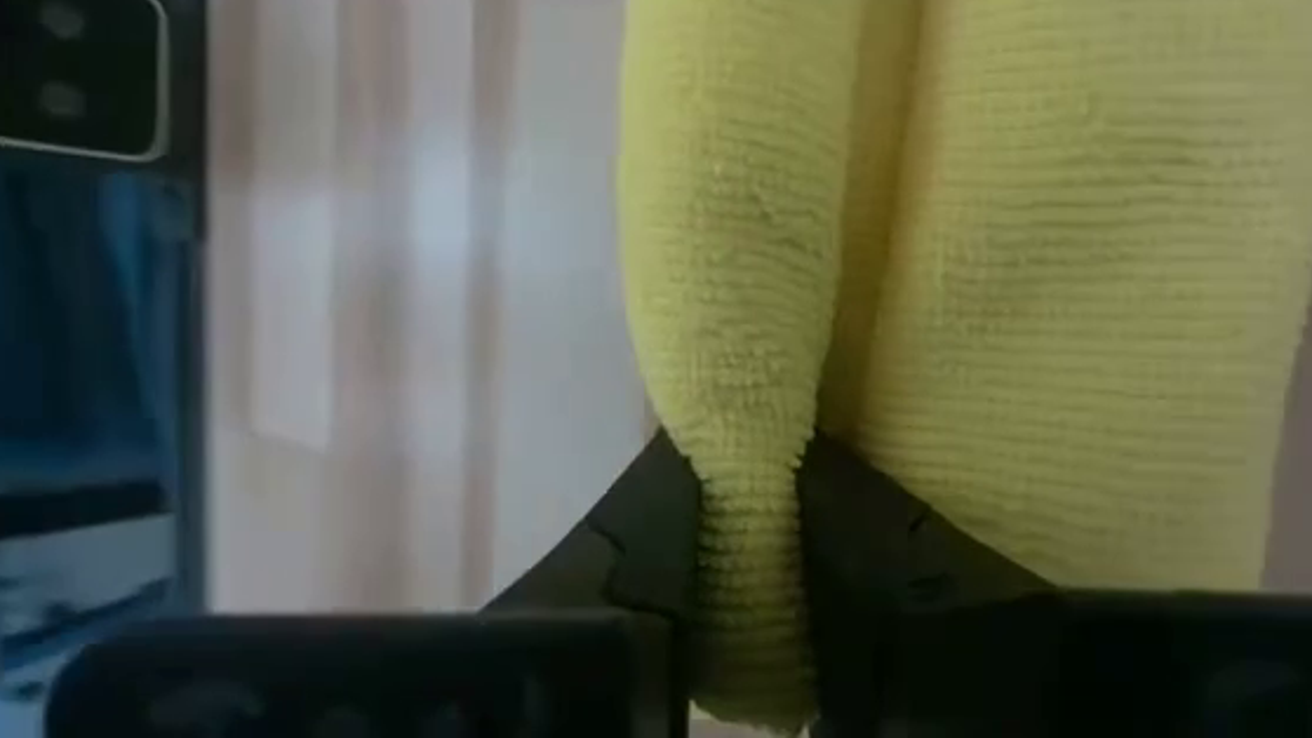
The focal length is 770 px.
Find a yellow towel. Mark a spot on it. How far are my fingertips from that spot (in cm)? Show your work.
Where the fingertips would meet: pixel (716, 447), depth ≈ 10.9 cm
Yellow towel: pixel (981, 90), depth ≈ 8.3 cm
Ahead = object depth - fingertip depth = 8.3 - 10.9 = -2.6 cm
Right of the fingertips ≈ 2.6 cm
Down from the fingertips ≈ -4.3 cm
Straight-line distance = √(ahead² + right² + down²) = √((-2.6)² + 2.6² + (-4.3)²) = 5.7 cm
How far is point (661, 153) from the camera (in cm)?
8.4
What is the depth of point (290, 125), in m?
0.17
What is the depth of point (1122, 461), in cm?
7.7
